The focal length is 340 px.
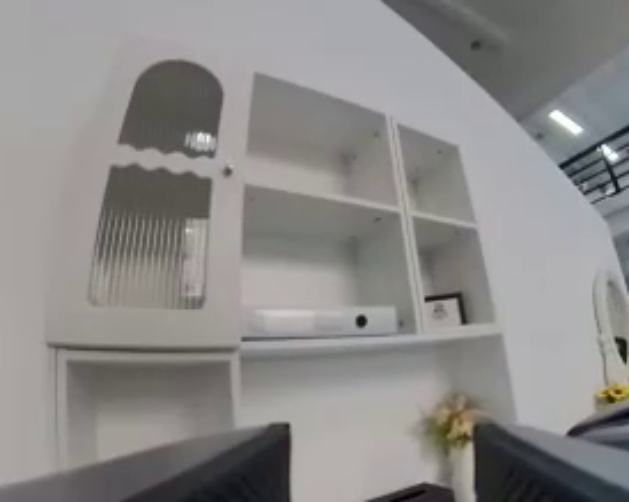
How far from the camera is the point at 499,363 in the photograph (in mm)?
833

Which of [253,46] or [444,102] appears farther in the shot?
[444,102]

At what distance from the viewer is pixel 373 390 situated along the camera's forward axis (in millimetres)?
888

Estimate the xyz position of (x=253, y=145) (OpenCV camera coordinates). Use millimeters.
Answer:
(-183, -306, 1009)

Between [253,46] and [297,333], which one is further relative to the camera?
[253,46]

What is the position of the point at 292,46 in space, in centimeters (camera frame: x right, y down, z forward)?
(-11.0, -78.1, 124.4)

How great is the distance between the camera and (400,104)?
140.0 centimetres

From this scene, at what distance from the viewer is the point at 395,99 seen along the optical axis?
1.402 m

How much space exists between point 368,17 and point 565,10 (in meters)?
4.719

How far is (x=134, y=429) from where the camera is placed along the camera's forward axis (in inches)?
26.15

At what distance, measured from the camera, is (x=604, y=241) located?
6.429 ft

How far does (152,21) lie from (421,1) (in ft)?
15.347

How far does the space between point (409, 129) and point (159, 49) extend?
2.249 ft

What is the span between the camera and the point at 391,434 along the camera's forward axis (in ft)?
2.819

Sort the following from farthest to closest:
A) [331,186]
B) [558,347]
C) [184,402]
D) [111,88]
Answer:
[558,347] → [331,186] → [184,402] → [111,88]

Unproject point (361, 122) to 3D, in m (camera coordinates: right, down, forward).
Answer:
(0.128, -0.379, 0.978)

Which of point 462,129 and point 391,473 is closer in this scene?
point 391,473

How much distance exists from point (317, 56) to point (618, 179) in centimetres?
450.5

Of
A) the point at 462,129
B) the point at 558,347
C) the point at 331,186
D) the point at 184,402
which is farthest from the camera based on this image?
the point at 462,129

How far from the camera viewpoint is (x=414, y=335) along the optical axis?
720mm

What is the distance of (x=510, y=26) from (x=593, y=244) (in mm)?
4550

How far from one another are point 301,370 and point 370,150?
0.650m

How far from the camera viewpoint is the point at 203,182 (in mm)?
644
